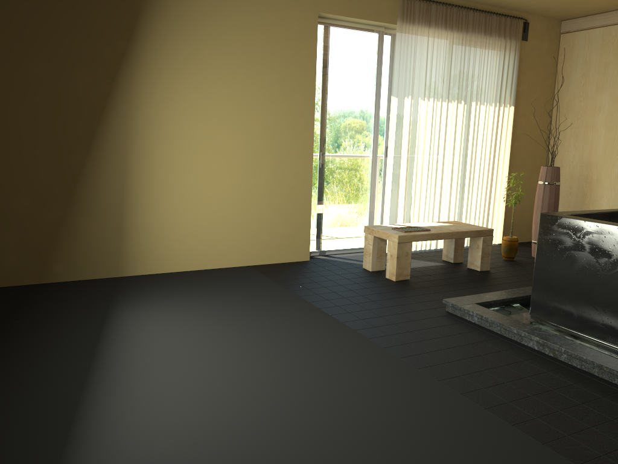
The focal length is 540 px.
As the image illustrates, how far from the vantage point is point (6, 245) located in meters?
3.99

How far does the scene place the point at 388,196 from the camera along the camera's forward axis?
5511 millimetres

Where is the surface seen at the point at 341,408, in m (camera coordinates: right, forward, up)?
(0.14, 2.39, -0.82)

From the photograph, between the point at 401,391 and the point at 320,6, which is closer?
the point at 401,391

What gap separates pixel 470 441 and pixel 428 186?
387 cm

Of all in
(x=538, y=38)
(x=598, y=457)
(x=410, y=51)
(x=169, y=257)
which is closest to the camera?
(x=598, y=457)

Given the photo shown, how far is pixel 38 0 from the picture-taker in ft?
12.6

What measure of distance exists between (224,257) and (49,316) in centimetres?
168

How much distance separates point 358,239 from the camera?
5.68 meters

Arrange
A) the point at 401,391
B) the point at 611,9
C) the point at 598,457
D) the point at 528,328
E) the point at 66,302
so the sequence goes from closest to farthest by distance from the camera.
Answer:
the point at 598,457 < the point at 401,391 < the point at 528,328 < the point at 66,302 < the point at 611,9

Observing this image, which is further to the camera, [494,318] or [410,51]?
[410,51]

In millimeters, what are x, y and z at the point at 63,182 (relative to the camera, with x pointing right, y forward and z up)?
(-1886, 4103, 315)

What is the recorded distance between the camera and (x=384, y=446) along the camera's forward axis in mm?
2108

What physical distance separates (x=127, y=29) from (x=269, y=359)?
2830 mm

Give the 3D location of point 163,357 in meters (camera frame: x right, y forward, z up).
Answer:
(-0.78, 2.87, -0.71)

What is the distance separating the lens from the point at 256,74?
15.4 feet

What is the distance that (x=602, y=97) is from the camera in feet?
19.5

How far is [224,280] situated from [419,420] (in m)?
2.44

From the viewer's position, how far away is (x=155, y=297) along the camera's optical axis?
3897mm

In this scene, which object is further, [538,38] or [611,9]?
[538,38]

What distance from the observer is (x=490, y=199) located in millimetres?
6196

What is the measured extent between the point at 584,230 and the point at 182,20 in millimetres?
3357

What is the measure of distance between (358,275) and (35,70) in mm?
3004
